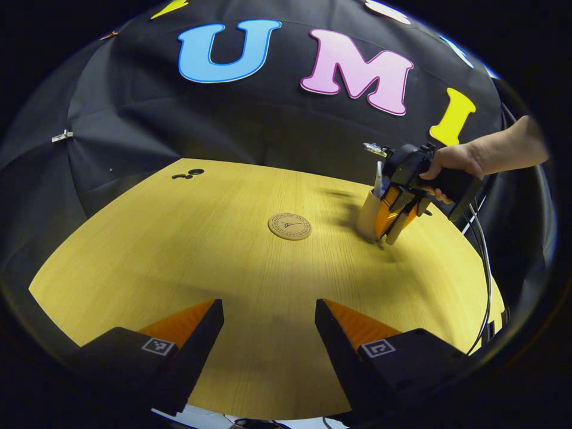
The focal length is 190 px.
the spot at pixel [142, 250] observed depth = 25.0 centimeters
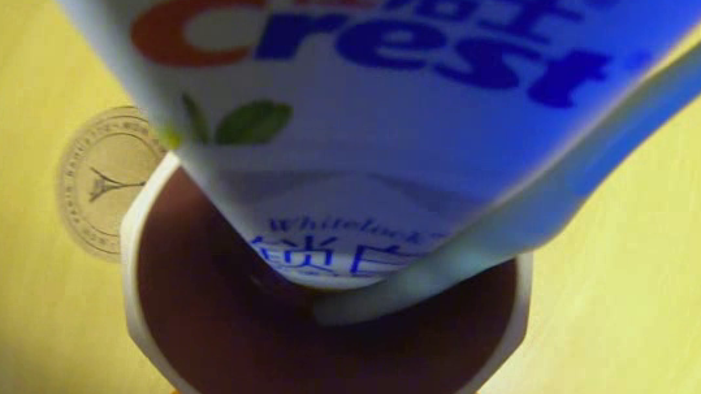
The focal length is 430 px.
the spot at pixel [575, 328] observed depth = 19.8 centimeters
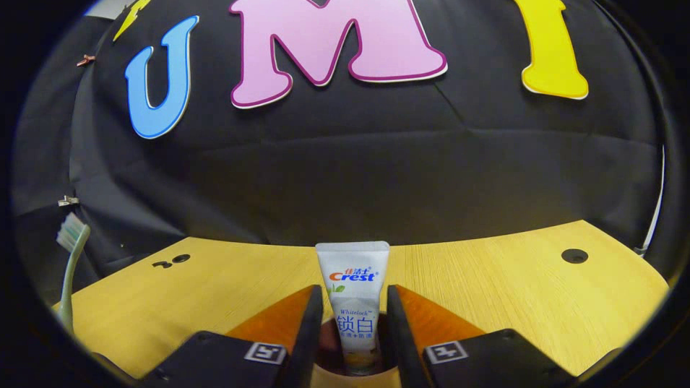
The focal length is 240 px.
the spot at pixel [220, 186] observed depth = 45.8 centimeters
